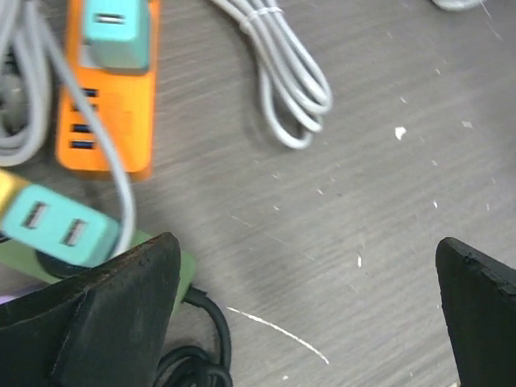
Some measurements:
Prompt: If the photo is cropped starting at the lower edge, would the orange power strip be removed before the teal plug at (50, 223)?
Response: No.

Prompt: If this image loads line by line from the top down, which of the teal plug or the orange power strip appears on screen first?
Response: The orange power strip.

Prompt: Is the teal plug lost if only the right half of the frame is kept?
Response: Yes.

